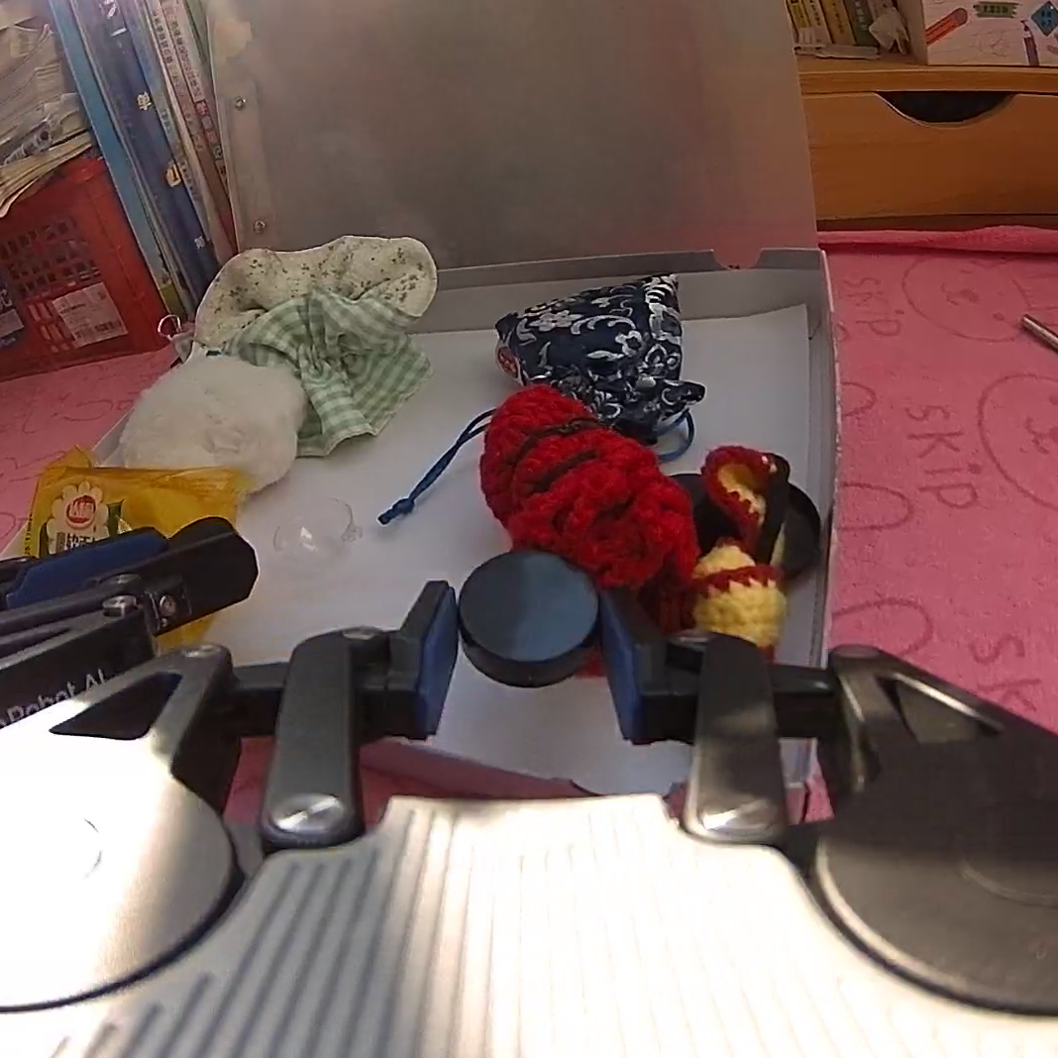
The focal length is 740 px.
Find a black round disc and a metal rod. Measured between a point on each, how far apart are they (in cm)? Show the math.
Black round disc: at (526, 609), depth ≈ 12.6 cm
Metal rod: at (1055, 341), depth ≈ 24.6 cm
Offset in the image plane ≈ 22.8 cm
Depth offset = 24.6 − 12.6 = 12.0 cm
Straight-line distance = √(offset in the image plane² + depth offset²) = √(22.8² + 12.0²) = 25.8 cm
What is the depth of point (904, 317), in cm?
29.1
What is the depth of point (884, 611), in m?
0.18
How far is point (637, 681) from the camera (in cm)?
9.5
